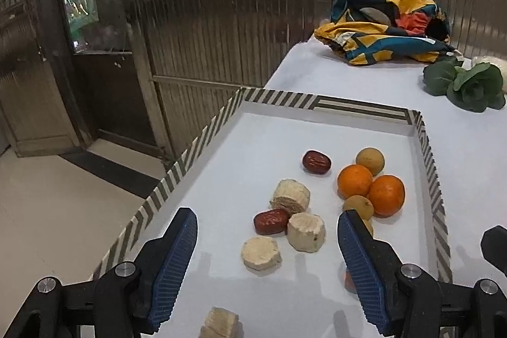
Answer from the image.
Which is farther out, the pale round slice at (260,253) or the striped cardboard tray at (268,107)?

The striped cardboard tray.

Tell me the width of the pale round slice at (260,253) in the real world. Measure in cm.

2.6 cm.

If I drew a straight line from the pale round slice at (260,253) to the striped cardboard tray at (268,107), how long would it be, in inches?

8.0 in.

